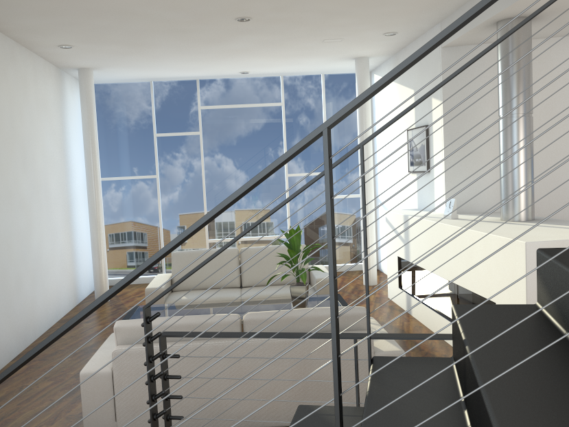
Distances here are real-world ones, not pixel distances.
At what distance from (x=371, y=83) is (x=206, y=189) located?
237 centimetres

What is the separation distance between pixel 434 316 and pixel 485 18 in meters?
2.13

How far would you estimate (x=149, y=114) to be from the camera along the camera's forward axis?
7.24m

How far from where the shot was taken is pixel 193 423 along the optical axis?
2953mm

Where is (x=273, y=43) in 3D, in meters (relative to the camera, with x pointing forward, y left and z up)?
(5.45, 0.10, 1.52)

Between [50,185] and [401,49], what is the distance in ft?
11.9

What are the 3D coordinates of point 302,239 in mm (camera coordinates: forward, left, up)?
(7502, -219, -326)

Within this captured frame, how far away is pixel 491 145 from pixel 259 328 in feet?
9.51

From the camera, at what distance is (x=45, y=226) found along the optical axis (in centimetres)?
532

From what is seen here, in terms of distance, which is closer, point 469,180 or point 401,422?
point 401,422

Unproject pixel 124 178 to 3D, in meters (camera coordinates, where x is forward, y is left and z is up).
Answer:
(7.23, 1.91, 0.41)

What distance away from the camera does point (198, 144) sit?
7.31m

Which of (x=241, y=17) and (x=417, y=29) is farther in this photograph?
(x=417, y=29)

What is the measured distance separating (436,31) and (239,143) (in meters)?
2.98

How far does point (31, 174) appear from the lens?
503 cm

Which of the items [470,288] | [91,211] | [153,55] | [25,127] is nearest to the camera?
[470,288]

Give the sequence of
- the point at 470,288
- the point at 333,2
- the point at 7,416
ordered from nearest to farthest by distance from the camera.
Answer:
the point at 7,416, the point at 470,288, the point at 333,2

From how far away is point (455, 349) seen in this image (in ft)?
5.79

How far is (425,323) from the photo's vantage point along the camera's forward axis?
15.7 ft

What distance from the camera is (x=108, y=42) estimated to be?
503 cm

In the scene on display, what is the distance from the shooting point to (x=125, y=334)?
117 inches

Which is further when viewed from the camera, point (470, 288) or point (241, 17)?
point (241, 17)

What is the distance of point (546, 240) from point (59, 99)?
4752 millimetres
